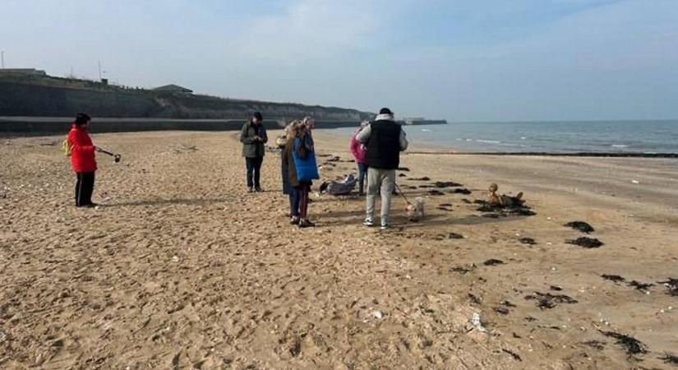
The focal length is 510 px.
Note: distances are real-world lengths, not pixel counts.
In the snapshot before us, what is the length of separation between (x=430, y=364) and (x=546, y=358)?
2.99 feet

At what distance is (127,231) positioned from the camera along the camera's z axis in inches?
293

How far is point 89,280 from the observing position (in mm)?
5270

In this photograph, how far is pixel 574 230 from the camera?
320 inches

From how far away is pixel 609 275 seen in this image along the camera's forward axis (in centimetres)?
582

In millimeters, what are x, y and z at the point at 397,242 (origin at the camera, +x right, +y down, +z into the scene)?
(818, 801, 7109)

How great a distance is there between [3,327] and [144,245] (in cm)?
261

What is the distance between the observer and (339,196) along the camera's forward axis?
35.2ft

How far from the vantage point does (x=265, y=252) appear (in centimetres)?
650

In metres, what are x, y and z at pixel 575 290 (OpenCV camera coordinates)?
(2.48, 1.11, 5.32)

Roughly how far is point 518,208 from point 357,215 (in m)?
3.37

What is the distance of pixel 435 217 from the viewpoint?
8.94 metres

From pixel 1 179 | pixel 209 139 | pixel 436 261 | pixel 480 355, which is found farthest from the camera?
pixel 209 139

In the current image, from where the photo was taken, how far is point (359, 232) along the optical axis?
25.2 ft

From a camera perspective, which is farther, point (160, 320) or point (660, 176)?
point (660, 176)

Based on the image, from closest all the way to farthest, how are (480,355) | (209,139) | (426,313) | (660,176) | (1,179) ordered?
(480,355)
(426,313)
(1,179)
(660,176)
(209,139)

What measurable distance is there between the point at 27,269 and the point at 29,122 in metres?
31.6

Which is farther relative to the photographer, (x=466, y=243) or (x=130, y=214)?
(x=130, y=214)

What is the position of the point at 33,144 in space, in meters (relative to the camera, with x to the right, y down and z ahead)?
(-14.83, -1.97, 24.58)

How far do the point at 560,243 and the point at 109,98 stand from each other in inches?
2203

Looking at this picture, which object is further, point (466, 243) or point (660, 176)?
point (660, 176)

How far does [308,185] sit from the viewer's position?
7914 millimetres

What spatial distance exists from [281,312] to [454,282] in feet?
6.50
